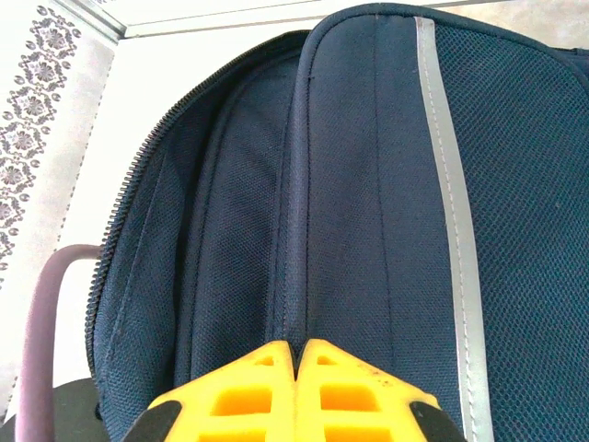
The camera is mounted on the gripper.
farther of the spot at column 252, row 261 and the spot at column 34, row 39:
the spot at column 34, row 39
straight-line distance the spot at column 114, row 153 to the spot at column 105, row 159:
0.023 metres
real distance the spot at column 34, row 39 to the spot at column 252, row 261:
0.675 metres
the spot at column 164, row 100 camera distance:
0.539 metres
